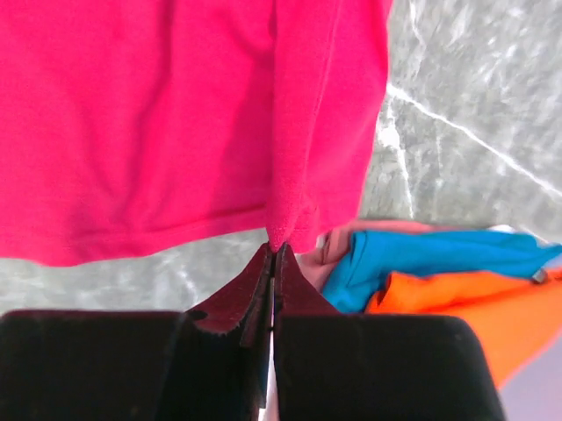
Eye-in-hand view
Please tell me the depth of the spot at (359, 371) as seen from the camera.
1.2in
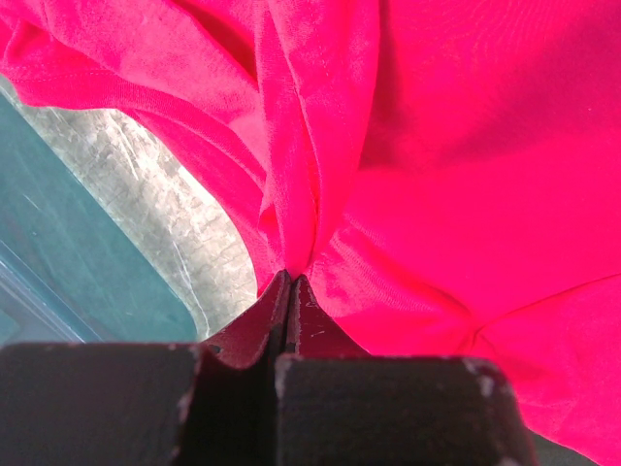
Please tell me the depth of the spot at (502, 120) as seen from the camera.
6.2in
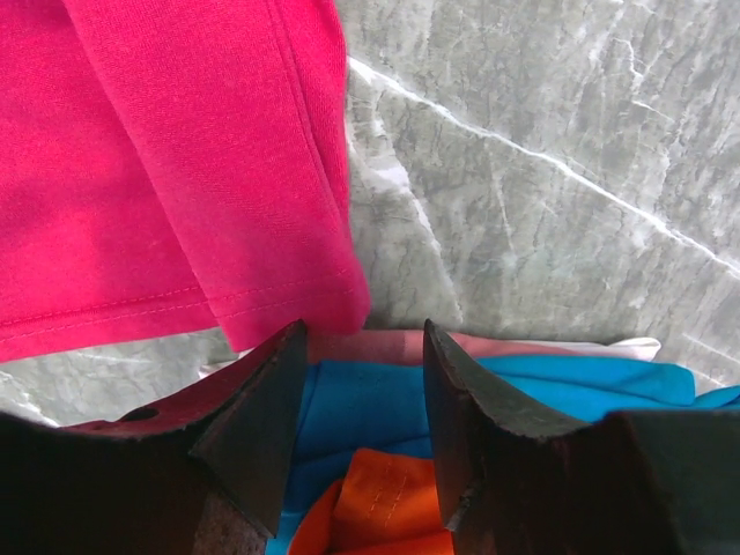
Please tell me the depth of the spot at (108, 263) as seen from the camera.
6.0in
